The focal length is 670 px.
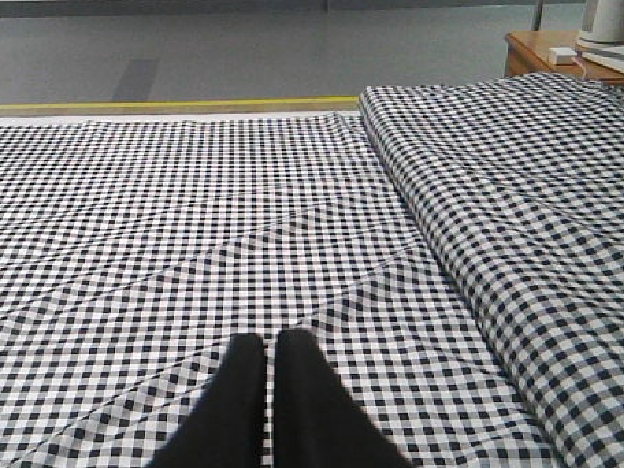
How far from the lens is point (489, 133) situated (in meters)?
1.215

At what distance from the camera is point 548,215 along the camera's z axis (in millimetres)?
928

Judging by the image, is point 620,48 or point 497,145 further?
point 620,48

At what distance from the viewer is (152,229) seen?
106.5 centimetres

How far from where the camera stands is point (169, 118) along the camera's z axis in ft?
4.944

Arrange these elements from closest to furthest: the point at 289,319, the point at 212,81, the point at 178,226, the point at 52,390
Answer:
1. the point at 52,390
2. the point at 289,319
3. the point at 178,226
4. the point at 212,81

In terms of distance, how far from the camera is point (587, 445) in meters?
0.626

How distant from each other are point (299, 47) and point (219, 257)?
10.744ft

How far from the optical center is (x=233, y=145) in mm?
1361

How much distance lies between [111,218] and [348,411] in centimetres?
106.4

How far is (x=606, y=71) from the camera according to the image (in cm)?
177.5

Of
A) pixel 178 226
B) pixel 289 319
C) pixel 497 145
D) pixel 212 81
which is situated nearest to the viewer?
pixel 289 319

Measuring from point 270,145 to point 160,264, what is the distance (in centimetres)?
46.5

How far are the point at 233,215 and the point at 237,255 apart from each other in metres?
0.125

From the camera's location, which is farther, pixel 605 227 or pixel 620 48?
pixel 620 48

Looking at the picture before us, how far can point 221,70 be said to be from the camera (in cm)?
366.2

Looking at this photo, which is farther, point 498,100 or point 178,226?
point 498,100

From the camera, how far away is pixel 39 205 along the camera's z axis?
1.136 metres

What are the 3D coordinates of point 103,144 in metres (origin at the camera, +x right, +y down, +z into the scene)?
(-0.432, -0.185, 1.374)

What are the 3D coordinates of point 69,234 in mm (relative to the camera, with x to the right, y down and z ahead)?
(-384, 2, 1051)

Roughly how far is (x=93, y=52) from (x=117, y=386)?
363.7cm

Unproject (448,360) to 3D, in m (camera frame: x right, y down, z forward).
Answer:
(0.157, 0.146, 0.802)

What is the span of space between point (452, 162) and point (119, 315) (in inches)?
22.60
